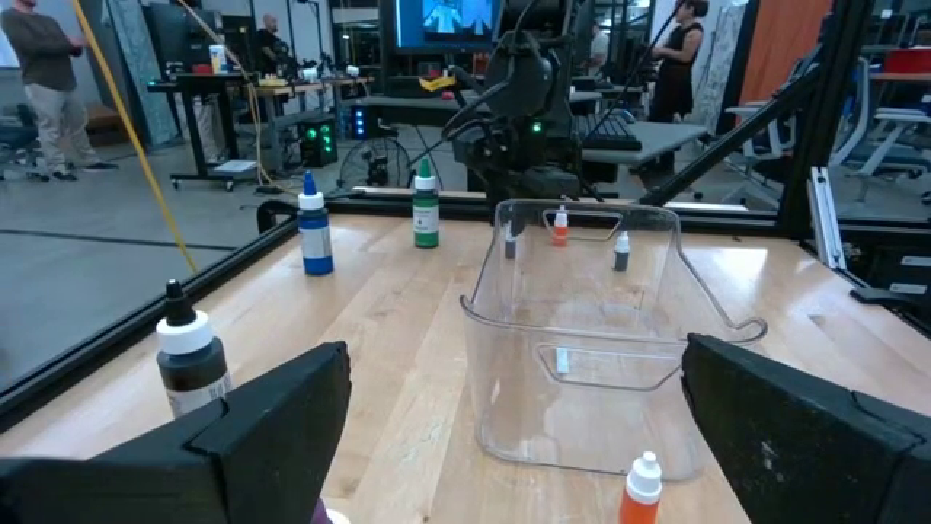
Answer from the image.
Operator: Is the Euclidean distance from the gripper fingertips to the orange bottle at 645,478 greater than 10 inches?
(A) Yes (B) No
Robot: B
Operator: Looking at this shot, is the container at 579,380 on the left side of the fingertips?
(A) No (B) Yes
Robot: A
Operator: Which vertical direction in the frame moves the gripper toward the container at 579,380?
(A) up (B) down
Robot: B
